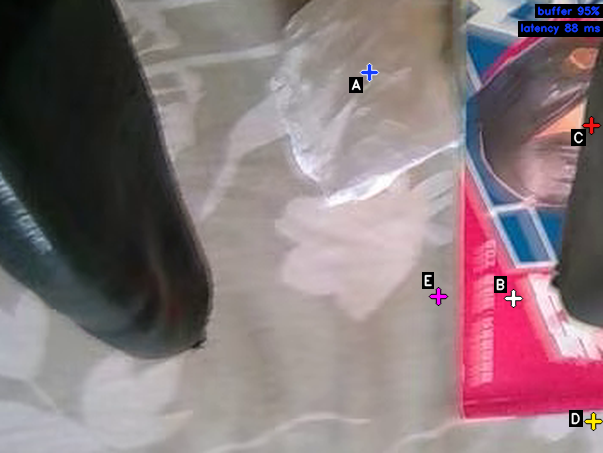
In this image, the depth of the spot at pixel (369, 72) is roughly 16.7cm.
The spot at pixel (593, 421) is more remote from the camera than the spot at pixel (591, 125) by 12.2cm.
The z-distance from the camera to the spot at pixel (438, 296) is 19.1cm.
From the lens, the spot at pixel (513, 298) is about 18.5cm away.
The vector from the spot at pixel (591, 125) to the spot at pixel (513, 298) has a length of 11.1cm.
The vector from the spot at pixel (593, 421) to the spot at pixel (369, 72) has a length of 12.9cm.
